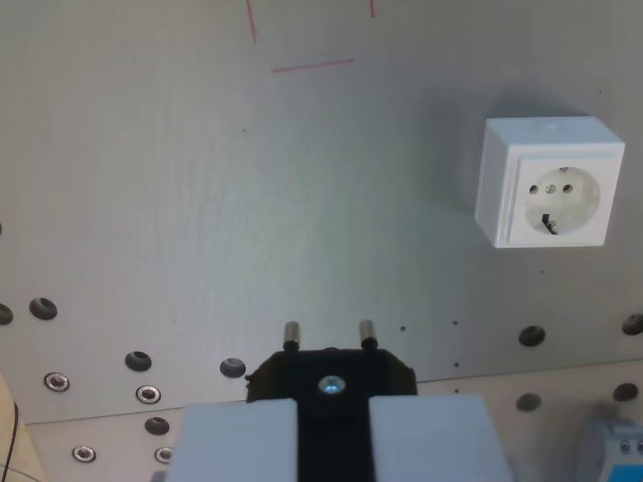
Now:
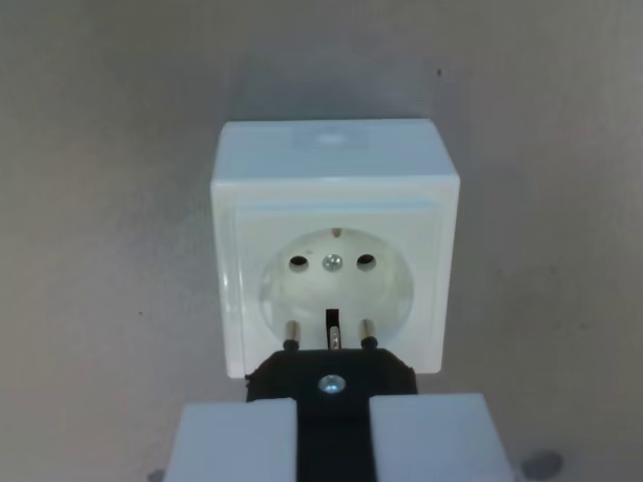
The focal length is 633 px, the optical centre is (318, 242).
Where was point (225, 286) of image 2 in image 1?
[506, 197]
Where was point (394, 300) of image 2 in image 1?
[584, 206]
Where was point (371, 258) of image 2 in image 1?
[570, 186]
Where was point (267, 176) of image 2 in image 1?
[533, 143]
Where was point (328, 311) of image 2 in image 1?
[544, 215]
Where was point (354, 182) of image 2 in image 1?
[575, 145]
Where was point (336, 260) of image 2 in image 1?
[551, 188]
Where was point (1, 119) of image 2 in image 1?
[370, 120]
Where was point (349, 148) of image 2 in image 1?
[562, 130]
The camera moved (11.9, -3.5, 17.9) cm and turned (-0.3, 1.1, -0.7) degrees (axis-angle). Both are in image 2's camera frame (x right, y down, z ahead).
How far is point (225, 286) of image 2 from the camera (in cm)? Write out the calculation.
Same point in image 1: (506, 197)
Lens distortion: small
With the camera's turn undone = (506, 197) rotated by (0.3, -1.1, 0.7) degrees = (493, 196)
Shift in x = 493 − 225 = 268 px
Pixels from centre = 493 − 318 = 175 px
Depth = (focal length × move right − pixels from centre × move ahead) / shift = (633 × 11.9 − 175 × 17.9) / 268 = (7532.7 − 3132.5) / 268 = 4400.2 / 268 = 16.4 cm
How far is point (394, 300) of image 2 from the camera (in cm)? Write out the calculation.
Same point in image 1: (584, 206)
Lens distortion: small
With the camera's turn undone = (584, 206) rotated by (0.3, -1.1, 0.7) degrees = (570, 206)
Shift in x = 570 − 394 = 176 px
Pixels from centre = 570 − 318 = 252 px
Depth = (focal length × move right − pixels from centre × move ahead) / shift = (633 × 11.9 − 252 × 17.9) / 176 = (7532.7 − 4510.8) / 176 = 3021.9 / 176 = 17.2 cm
